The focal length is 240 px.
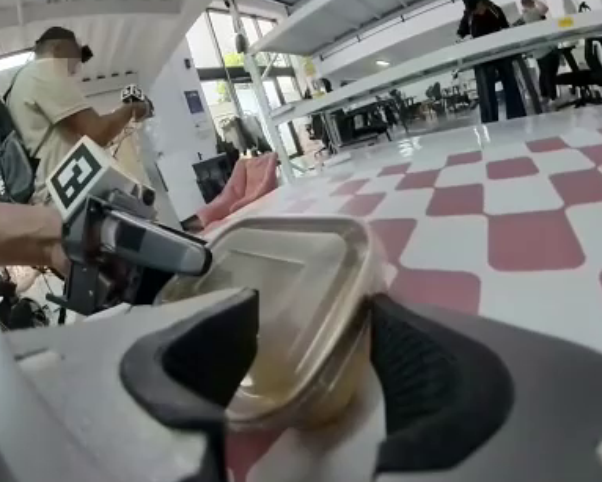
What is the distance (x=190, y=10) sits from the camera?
178.1 centimetres

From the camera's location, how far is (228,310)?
86 millimetres

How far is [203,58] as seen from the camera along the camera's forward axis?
4076 millimetres

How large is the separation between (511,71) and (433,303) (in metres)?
2.597

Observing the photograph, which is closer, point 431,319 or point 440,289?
point 431,319

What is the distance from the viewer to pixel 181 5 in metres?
1.745

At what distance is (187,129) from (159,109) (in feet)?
2.163

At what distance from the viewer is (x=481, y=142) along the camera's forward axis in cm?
80.4

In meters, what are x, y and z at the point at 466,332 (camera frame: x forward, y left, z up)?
(0.062, -0.047, -0.029)

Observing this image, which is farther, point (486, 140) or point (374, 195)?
point (486, 140)

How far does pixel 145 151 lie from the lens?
3.382m

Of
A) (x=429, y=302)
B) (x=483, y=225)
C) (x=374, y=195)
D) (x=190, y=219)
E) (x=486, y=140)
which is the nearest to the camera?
(x=429, y=302)

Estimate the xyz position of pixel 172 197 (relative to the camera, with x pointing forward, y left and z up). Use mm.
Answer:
(3705, 2173, 651)

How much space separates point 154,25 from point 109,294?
3.748 metres

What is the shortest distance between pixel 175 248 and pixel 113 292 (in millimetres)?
104

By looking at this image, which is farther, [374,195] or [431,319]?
[374,195]

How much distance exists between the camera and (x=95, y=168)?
0.169m

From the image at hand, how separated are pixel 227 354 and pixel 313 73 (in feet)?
4.248

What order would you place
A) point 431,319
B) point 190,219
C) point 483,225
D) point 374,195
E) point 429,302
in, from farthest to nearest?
point 190,219
point 374,195
point 483,225
point 429,302
point 431,319

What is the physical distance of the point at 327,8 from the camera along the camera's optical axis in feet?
2.517

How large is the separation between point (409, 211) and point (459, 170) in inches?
5.66

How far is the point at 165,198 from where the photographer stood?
3.635m

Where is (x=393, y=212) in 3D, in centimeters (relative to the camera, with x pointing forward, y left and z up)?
(28.2, -11.5, 3.2)
